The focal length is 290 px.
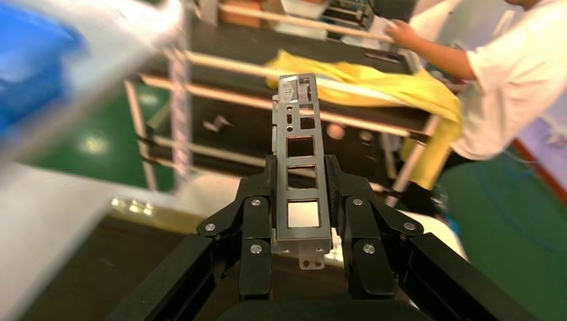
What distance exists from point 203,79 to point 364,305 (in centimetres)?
101.5

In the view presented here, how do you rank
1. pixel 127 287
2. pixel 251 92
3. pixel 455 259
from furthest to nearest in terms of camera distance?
pixel 251 92 > pixel 127 287 > pixel 455 259

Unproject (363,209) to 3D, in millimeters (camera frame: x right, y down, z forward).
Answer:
(31, 18, 114)

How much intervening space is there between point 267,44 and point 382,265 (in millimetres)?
1353

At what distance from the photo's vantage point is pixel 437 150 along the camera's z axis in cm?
104.0

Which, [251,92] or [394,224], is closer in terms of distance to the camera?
[394,224]

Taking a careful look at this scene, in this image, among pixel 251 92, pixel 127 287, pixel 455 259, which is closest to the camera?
pixel 455 259

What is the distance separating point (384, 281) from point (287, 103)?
5.39 inches

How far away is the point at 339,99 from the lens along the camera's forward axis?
99.3 centimetres

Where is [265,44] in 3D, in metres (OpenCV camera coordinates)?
(-0.086, -0.539, 1.307)

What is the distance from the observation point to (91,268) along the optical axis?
447 mm

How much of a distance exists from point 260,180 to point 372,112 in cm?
94.4

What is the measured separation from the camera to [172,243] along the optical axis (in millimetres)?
498

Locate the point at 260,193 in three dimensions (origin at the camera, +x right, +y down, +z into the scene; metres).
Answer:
(-0.010, 0.013, 0.127)

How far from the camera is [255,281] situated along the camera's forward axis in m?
0.085

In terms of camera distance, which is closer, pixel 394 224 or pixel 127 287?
pixel 394 224

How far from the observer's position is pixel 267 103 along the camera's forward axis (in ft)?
3.288

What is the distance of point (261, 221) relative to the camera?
0.358 ft

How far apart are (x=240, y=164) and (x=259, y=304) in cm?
111.6

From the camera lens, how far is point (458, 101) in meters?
0.998

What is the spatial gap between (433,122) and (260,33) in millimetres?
896

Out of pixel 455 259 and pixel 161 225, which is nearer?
pixel 455 259

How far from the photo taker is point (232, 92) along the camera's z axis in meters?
1.005
